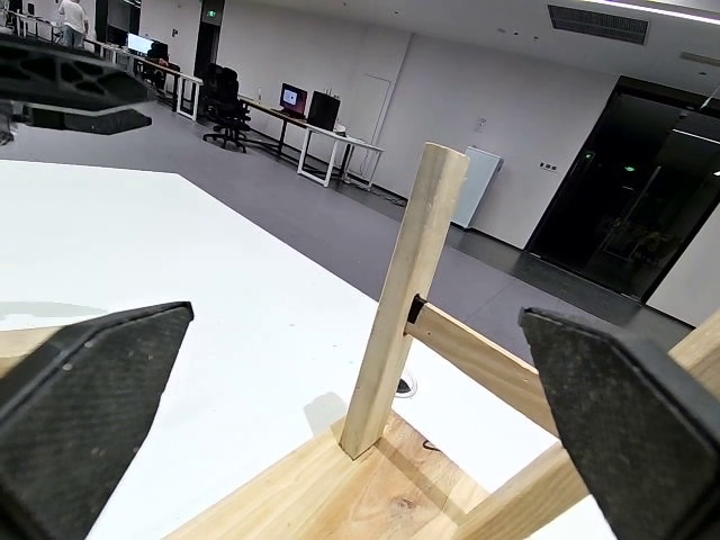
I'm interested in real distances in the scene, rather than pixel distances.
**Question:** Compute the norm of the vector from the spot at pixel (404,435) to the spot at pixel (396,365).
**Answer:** 0.074 meters

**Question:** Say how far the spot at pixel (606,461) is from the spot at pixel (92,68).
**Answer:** 0.227 meters

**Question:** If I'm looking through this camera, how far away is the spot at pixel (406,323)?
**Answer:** 0.221 meters

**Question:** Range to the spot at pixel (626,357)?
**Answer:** 0.060 meters

